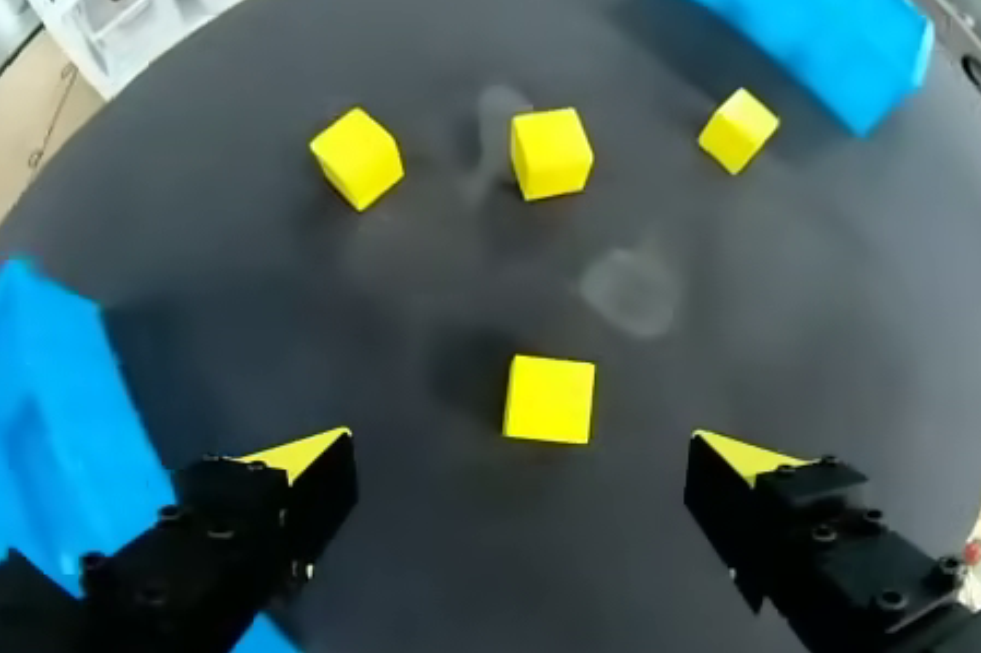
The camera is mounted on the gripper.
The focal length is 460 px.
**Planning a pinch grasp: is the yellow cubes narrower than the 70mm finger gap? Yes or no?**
Yes.

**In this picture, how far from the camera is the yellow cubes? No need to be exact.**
Estimated at 160mm.

